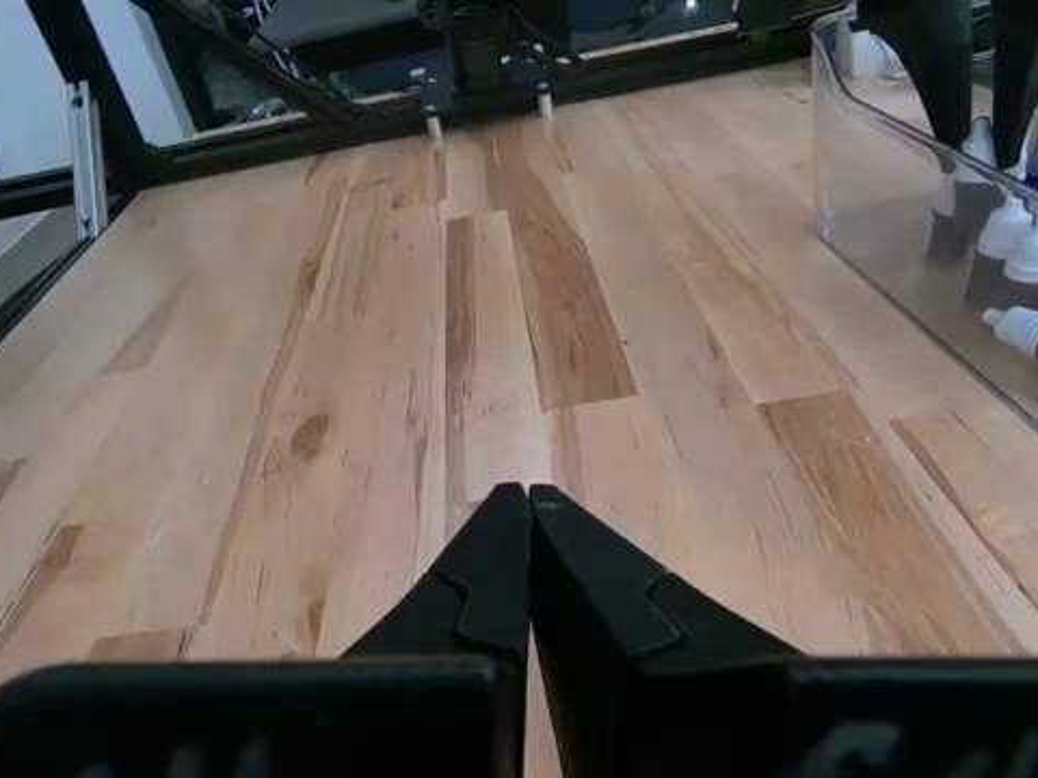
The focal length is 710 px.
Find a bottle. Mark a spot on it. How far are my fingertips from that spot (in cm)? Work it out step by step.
Where the fingertips would meet: pixel (522, 512), depth ≈ 10.9 cm
Bottle: pixel (1008, 223), depth ≈ 28.2 cm
Ahead = object depth − fingertip depth = 28.2 − 10.9 = 17.3 cm
Right of the fingertips ≈ 21.3 cm
Down from the fingertips ≈ -8.6 cm
Straight-line distance = √(ahead² + right² + down²) = √(17.3² + 21.3² + (-8.6)²) = 28.8 cm
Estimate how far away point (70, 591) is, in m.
0.285
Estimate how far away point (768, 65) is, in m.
0.657
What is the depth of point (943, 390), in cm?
28.1
